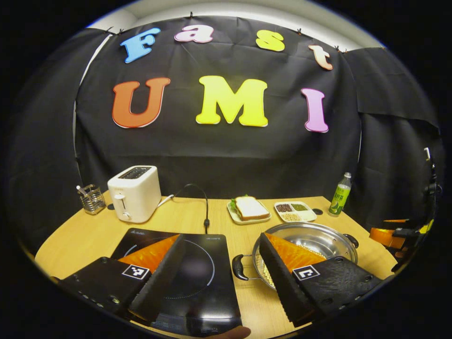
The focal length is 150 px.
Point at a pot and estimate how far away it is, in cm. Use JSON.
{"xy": [317, 237], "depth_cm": 34.8}
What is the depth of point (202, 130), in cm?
70.4
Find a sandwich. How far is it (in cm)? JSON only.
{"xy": [250, 210], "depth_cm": 53.4}
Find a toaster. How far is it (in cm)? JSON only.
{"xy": [135, 191], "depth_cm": 39.1}
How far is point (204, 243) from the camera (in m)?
0.34
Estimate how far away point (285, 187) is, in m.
0.83
